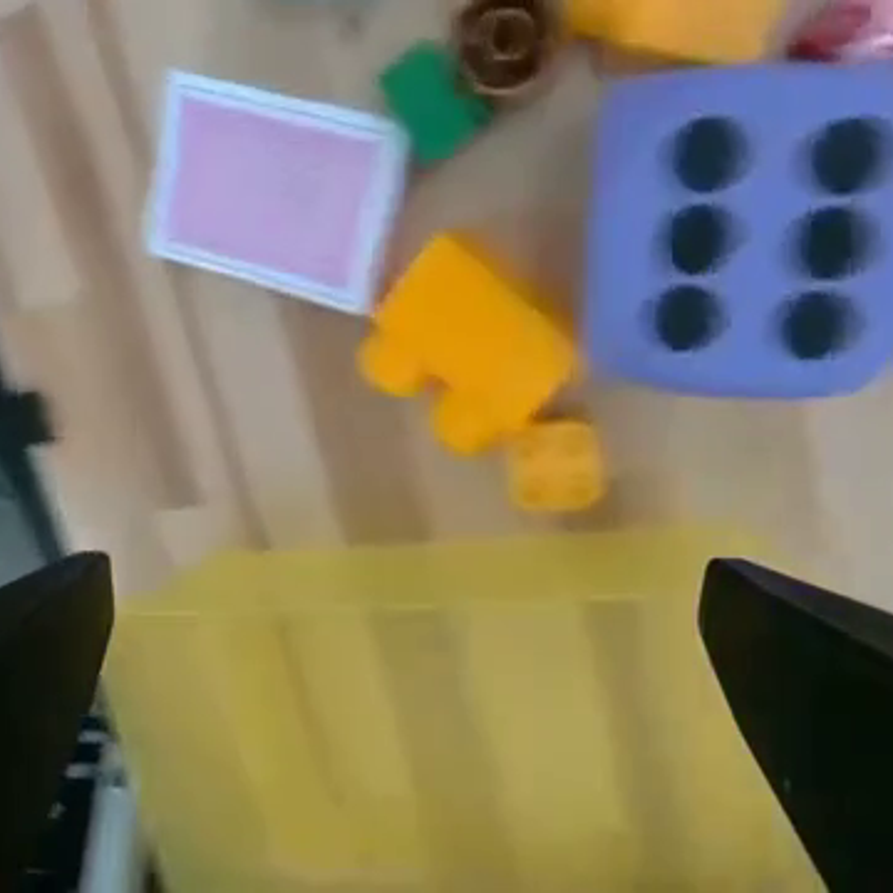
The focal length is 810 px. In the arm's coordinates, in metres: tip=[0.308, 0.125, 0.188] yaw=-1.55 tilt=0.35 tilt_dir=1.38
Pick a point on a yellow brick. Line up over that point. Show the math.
Yellow brick: at (465, 336)
Where the gripper would land: (545, 369)
Offset right in the picture ≈ -0.027 m
Offset up in the picture ≈ 0.010 m
Picture right, in the arm's axes = (cos(yaw), sin(yaw)) = (cos(-1.55), sin(-1.55)) = (0.021, -1.000)
Picture up, in the arm's axes = (-sin(yaw), cos(yaw)) = (1.000, 0.021)
Move = offset right × picture right + offset up × picture up = -0.027 × (0.021, -1.000) + 0.010 × (1.000, 0.021) = (0.009, 0.027) m
Target = tip + move = (0.308, 0.125) + (0.009, 0.027) = (0.317, 0.152) m
Length of the move = √(0.009² + 0.027²) = 0.028 m
Lined up to begin with (within 0.02 m)? 0.028 ≥ 0.02, so no
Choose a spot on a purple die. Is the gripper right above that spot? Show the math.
Purple die: at (777, 169)
Where the gripper would land: (545, 369)
Offset right in the picture ≈ 0.052 m
Offset up in the picture ≈ 0.059 m
Picture right, in the arm's axes = (cos(yaw), sin(yaw)) = (cos(-1.55), sin(-1.55)) = (0.021, -1.000)
Picture up, in the arm's axes = (-sin(yaw), cos(yaw)) = (1.000, 0.021)
Move = offset right × picture right + offset up × picture up = 0.052 × (0.021, -1.000) + 0.059 × (1.000, 0.021) = (0.060, -0.051) m
Target = tip + move = (0.308, 0.125) + (0.060, -0.051) = (0.368, 0.074) m
Length of the move = √(0.060² + (-0.051)²) = 0.079 m
Lined up (within 0.02 m)? 0.079 ≥ 0.02, so no
